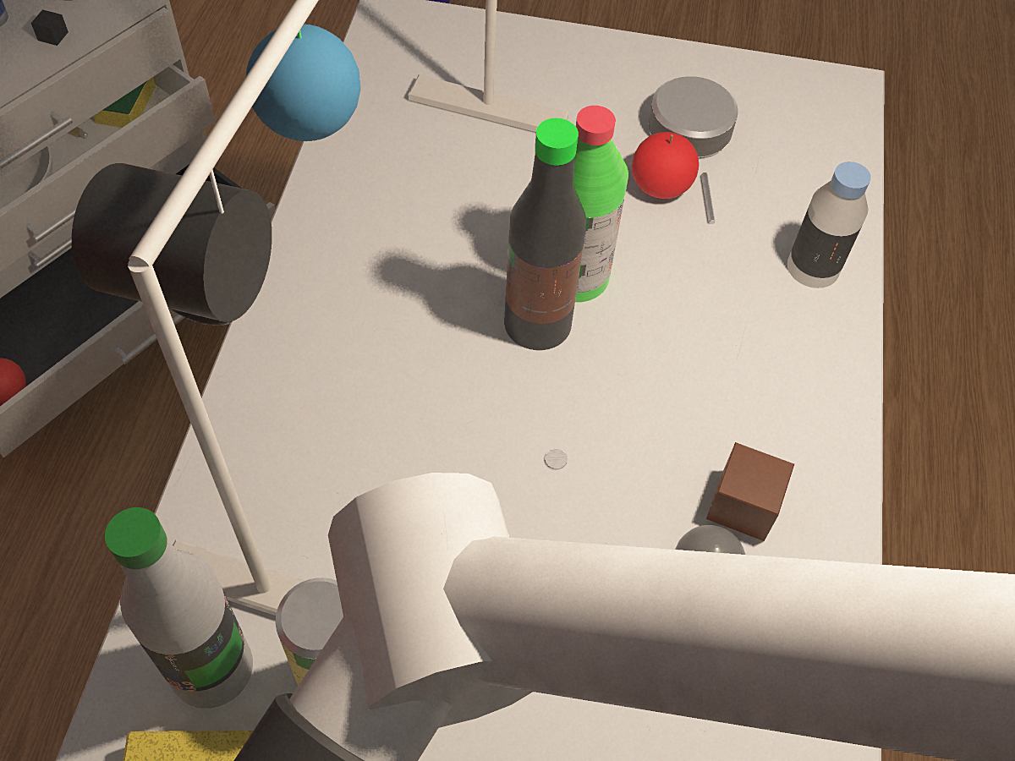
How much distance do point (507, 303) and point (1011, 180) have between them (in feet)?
5.87

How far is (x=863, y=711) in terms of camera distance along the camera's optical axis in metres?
0.38

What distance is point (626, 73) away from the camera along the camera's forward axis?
1.16m

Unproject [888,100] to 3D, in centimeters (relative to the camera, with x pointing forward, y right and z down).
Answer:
(246.2, 84.2, -62.0)

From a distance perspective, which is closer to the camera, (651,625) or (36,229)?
(651,625)

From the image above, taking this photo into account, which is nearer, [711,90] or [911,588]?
[911,588]

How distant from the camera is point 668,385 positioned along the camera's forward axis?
3.133ft

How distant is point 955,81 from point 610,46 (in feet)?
5.33

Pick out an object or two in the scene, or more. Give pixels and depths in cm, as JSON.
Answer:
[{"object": "coin", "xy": [556, 459], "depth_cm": 91.0}, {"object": "cube", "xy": [750, 491], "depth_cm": 84.8}]

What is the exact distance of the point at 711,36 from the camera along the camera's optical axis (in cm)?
255.4

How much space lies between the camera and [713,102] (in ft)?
3.59

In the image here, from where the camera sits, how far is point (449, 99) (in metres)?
1.12

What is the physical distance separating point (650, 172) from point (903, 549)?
1.11m

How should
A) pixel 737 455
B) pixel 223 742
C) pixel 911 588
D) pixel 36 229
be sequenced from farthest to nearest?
pixel 36 229
pixel 737 455
pixel 223 742
pixel 911 588

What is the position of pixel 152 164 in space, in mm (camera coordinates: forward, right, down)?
(1833, -584, -356)

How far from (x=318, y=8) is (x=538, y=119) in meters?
1.64

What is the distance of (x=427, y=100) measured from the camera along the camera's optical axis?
112.0cm

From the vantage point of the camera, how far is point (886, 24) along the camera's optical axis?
102.31 inches
